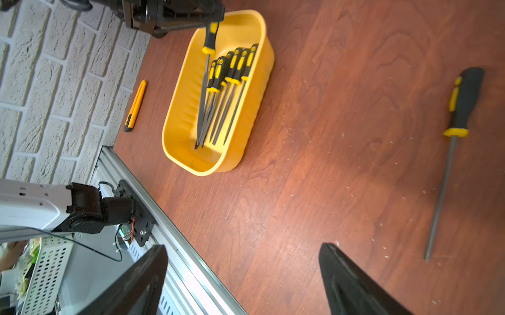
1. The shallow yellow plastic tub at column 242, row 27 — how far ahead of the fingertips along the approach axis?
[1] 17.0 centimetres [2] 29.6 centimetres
[2] 29.6 centimetres
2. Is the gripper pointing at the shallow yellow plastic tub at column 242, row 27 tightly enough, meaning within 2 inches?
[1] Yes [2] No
[2] No
